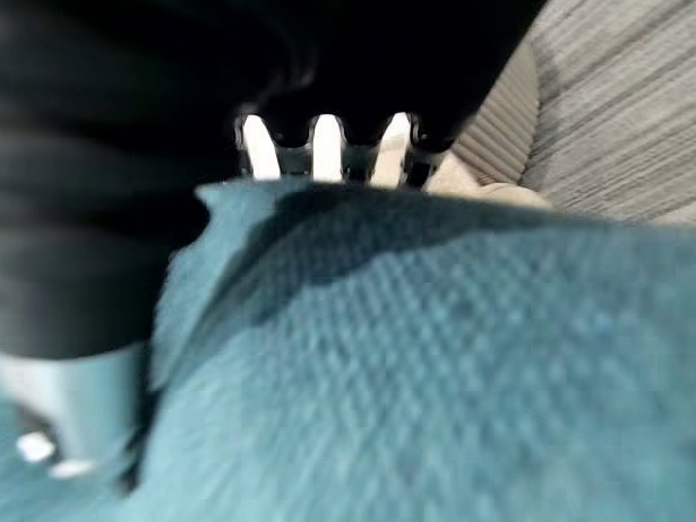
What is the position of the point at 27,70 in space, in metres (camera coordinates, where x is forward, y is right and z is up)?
(0.039, -0.036, 0.021)

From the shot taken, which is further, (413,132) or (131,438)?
(413,132)

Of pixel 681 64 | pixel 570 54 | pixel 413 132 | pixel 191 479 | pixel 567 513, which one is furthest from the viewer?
pixel 570 54

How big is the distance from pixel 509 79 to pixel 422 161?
1.374ft

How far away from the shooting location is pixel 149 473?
0.069m

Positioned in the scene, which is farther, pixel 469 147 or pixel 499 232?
pixel 469 147

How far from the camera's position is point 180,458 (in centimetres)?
6.5

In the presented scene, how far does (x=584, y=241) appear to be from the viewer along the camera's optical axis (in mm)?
64

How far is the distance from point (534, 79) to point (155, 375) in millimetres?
584

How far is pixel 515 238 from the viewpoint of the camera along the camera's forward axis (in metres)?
0.068

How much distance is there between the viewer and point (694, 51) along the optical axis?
412mm

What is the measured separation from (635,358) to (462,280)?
26 mm

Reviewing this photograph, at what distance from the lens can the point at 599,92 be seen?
48.1cm

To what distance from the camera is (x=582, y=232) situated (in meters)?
0.066

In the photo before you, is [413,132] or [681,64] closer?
[413,132]

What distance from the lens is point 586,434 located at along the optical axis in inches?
1.77

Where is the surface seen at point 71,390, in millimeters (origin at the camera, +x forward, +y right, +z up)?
(61, -49, -23)

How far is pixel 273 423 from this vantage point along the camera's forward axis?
60mm

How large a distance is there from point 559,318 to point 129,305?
0.070 meters

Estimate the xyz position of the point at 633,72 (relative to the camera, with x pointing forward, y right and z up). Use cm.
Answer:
(45.6, 34.3, 22.6)

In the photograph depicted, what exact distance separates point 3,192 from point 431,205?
0.243 ft

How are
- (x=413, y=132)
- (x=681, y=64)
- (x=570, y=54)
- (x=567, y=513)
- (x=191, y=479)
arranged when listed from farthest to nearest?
(x=570, y=54) → (x=681, y=64) → (x=413, y=132) → (x=191, y=479) → (x=567, y=513)
